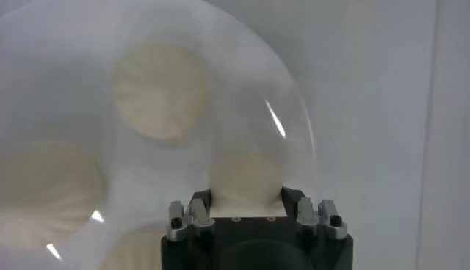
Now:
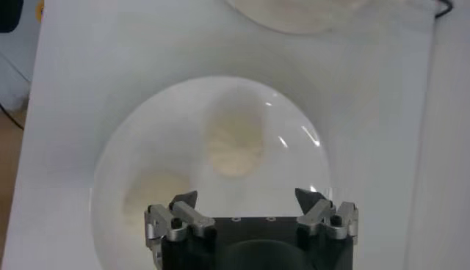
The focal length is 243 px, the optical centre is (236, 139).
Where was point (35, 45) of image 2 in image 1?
out of view
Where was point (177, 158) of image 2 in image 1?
[72, 117]
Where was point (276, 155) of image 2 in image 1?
[231, 108]
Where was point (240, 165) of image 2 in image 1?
[177, 124]
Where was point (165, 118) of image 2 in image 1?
[37, 52]
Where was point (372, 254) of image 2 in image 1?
[376, 235]
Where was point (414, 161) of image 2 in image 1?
[425, 113]
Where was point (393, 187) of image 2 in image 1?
[400, 147]
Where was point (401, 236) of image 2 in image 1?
[411, 210]
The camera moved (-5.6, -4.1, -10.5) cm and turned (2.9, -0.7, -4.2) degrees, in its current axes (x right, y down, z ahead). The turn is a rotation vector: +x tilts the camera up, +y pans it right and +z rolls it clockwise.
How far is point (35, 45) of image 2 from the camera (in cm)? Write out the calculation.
Same point in image 1: out of view, so can't triangulate
Depth by eye ≈ 69.3 cm
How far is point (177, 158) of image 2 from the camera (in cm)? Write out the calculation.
Same point in image 1: (72, 117)
Lens distortion: small
Without the rotation = (72, 117) rotated by (-2.9, 0.7, 4.2) degrees = (79, 118)
Disparity in x = 79 - 177 = -98 px
Pixels from centre = 79 - 236 = -157 px
Depth = (focal length × move right - pixels from centre × move ahead) / disparity = (243 × (-5.6) - (-157) × (-10.5)) / (-98) = (-1360.8 - 1648.5) / (-98) = -3009.3 / (-98) = 30.7 cm
